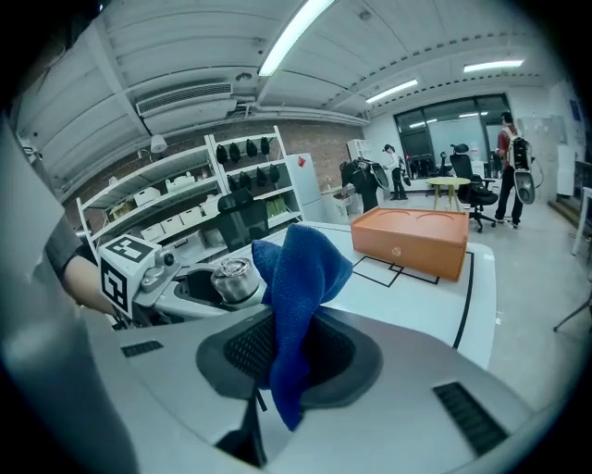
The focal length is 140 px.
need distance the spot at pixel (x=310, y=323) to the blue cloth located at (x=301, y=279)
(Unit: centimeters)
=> Roughly 3.1 cm.
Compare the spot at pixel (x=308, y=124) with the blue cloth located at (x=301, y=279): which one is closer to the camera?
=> It's the blue cloth located at (x=301, y=279).
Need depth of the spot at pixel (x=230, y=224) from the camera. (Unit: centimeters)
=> Looks like 123.0 cm.
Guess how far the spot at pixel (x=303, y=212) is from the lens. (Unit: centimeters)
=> About 229.8 cm.
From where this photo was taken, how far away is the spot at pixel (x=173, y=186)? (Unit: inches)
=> Maybe 49.3 in.
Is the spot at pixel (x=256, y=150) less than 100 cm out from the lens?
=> No
